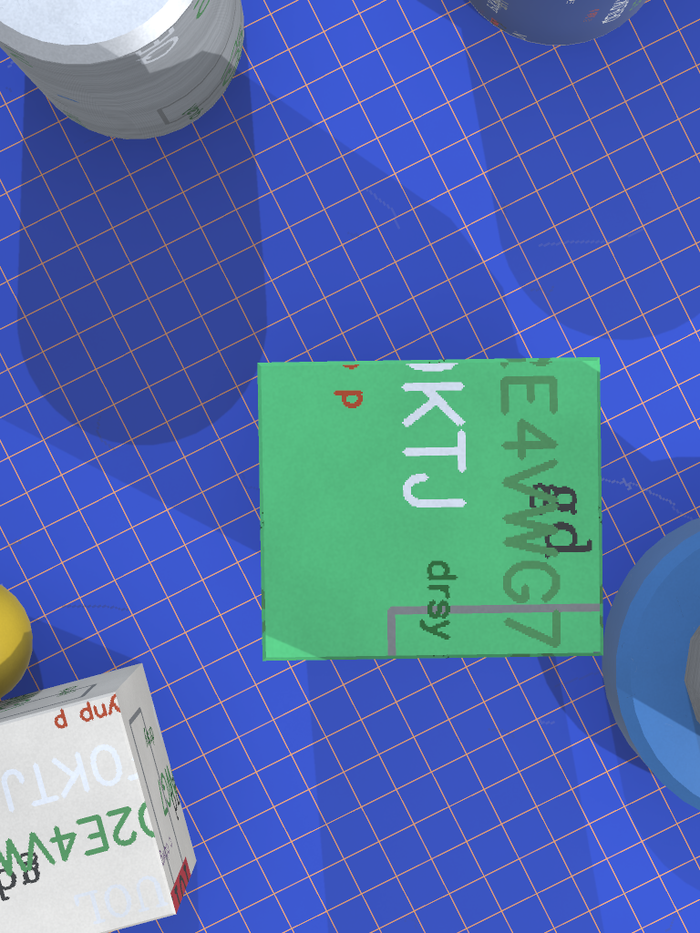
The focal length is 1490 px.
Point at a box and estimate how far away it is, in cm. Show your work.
Position in the image: (430, 508)
Edges: (259, 511), (601, 506)
Apparent size = √((601 - 259)² + (511 - 506)²) = 342 px
True size ≈ 7.2 cm
Distance = focal length · true size / apparent size = 1490 · 7.2 / 342 = 31.4 cm
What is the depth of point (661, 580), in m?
0.471
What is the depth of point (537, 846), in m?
0.508
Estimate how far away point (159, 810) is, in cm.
47.0
